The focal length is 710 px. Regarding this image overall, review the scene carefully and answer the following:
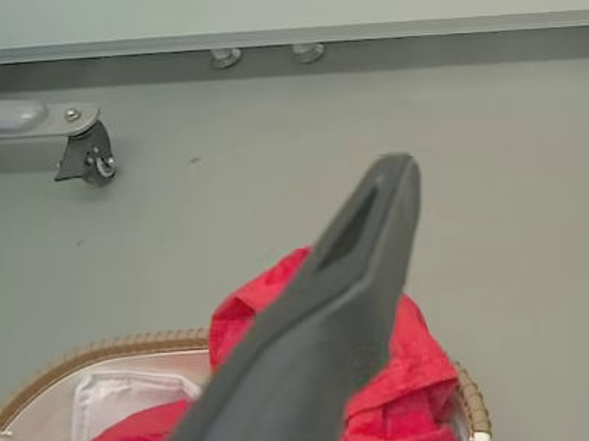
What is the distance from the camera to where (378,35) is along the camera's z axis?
2.554 feet

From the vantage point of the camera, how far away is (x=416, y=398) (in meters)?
0.373

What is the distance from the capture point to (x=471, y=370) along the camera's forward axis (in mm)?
559

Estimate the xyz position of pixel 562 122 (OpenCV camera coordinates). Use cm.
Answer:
(26.4, -9.5, 68.8)

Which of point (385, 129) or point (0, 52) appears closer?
point (385, 129)

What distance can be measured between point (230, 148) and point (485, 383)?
0.405m

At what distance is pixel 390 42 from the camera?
86.5 centimetres

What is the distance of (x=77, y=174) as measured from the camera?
80.1 centimetres

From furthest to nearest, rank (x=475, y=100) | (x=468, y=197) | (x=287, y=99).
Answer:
(x=287, y=99) > (x=475, y=100) > (x=468, y=197)

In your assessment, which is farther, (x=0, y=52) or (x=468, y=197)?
(x=0, y=52)

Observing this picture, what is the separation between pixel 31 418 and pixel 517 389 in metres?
0.311

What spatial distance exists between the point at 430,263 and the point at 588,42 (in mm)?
339

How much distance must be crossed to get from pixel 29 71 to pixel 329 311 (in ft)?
3.438

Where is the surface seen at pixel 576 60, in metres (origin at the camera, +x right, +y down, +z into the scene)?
(0.305, -0.175, 0.742)

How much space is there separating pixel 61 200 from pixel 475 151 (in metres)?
0.437

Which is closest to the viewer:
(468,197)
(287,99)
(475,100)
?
(468,197)

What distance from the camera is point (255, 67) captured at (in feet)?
2.994

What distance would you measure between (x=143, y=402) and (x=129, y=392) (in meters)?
0.011

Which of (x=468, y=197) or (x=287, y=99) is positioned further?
(x=287, y=99)

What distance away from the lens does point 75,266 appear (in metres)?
0.783

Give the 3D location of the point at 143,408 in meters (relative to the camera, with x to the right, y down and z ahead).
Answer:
(-0.086, 0.114, 0.506)

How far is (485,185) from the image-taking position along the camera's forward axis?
0.669 meters

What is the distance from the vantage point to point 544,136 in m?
0.682
